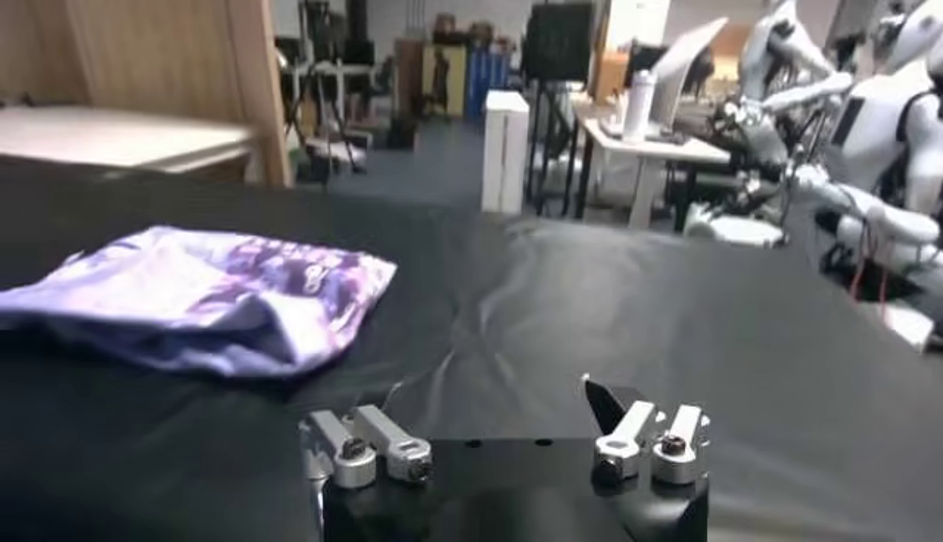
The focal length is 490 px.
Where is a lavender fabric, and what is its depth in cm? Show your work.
Pixel: (227, 304)
Edge pixels: (31, 285), (363, 318)
Apparent size = sqrt((363 - 31)^2 + (318 - 285)^2) = 334 px
True size: about 25.4 cm
Depth = focal length * true size / apparent size = 490 * 25.4 / 334 = 37.3 cm
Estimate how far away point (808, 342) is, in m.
0.45
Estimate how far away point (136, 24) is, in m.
1.51
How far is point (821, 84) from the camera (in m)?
2.18
